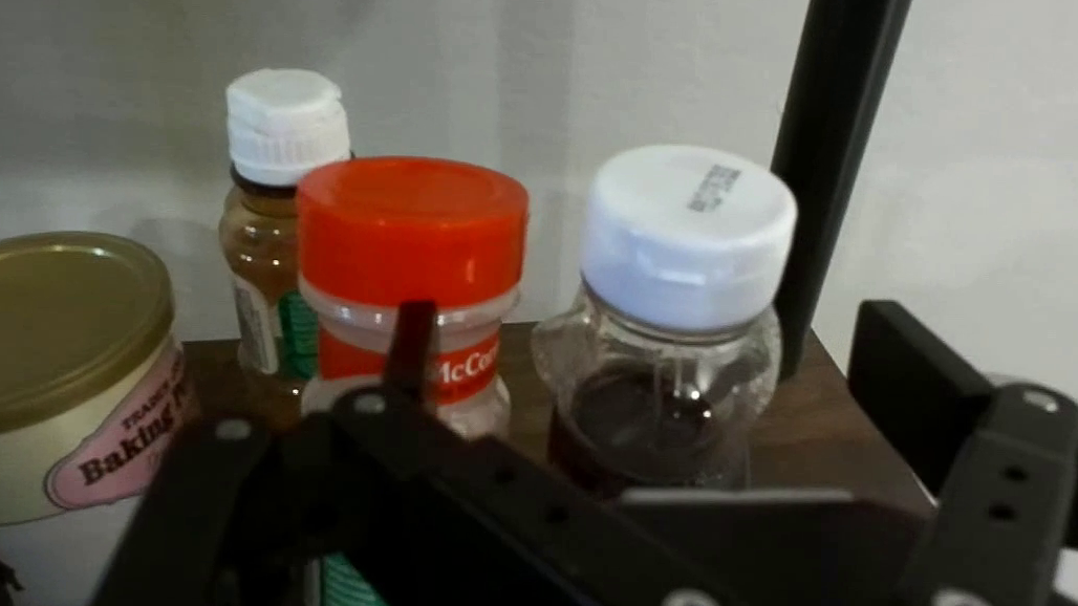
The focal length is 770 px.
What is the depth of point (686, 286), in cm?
13.7
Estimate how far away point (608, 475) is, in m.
0.169
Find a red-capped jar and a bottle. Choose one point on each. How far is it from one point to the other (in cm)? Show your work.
Red-capped jar: pixel (411, 221), depth ≈ 15.1 cm
Bottle: pixel (658, 358), depth ≈ 14.9 cm
Difference across the image ≈ 5.5 cm
Depth difference = 15.1 - 14.9 = 0.2 cm
Distance = √(difference across the image² + depth difference²) = √(5.5² + 0.2²) = 5.5 cm
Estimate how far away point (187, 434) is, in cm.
10.6
